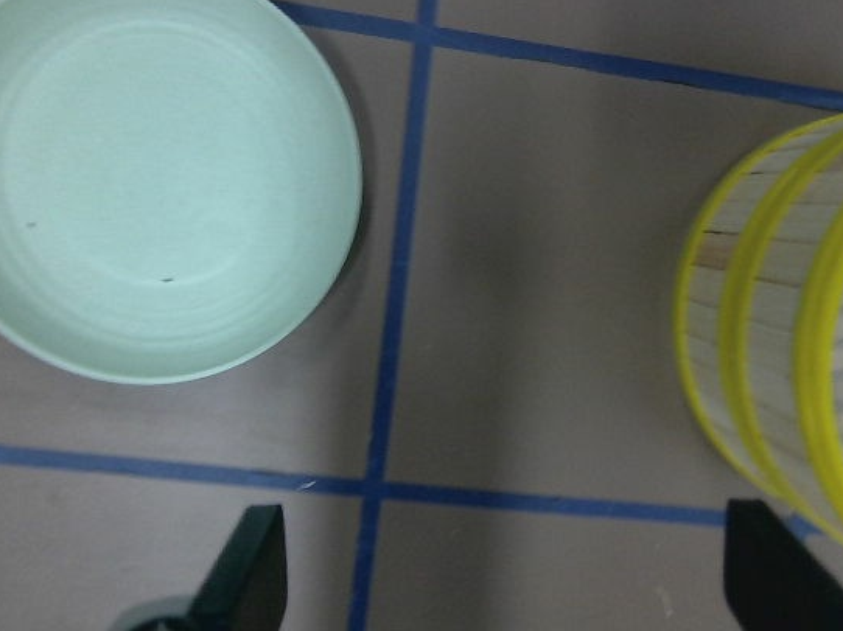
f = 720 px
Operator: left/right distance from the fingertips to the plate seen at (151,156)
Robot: Roughly 6.2 inches to the left for the plate.
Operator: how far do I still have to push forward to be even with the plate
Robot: 8.1 inches or so.
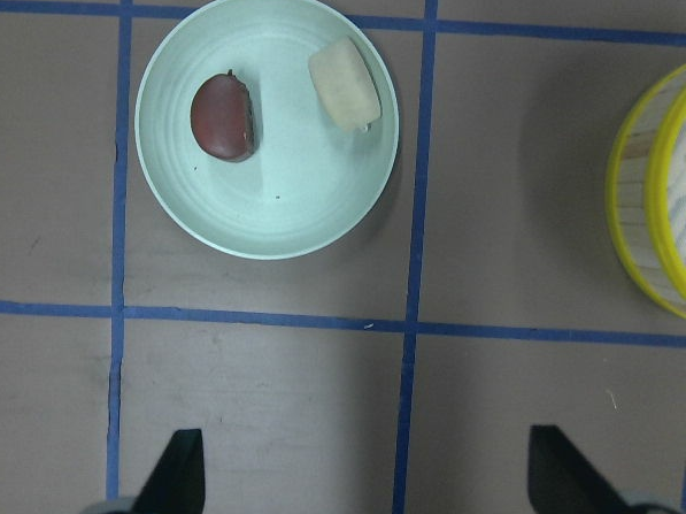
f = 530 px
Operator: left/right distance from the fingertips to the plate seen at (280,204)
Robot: Roughly 1.8 inches to the left for the plate.
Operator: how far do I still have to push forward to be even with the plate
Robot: 10.9 inches or so.
